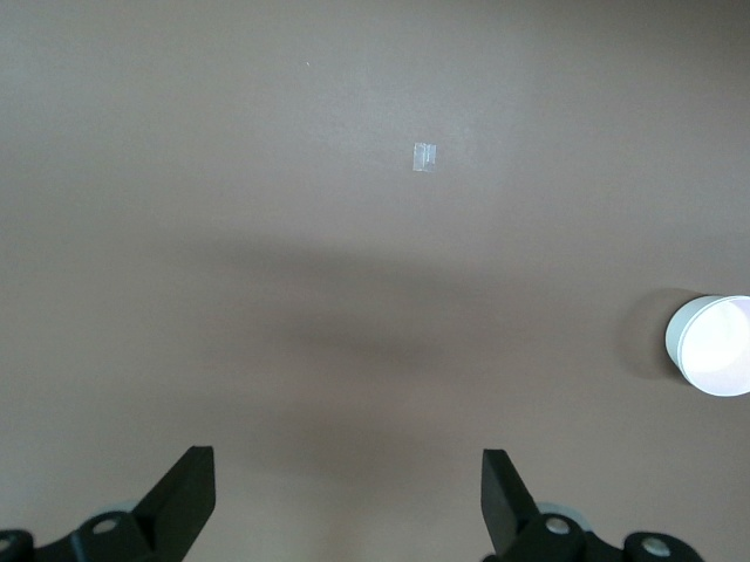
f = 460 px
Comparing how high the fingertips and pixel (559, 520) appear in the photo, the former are higher.
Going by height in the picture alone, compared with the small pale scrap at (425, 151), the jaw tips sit lower.
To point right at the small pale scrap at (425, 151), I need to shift 2 in right and 7 in up.
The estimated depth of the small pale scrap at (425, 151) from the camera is 20 in.
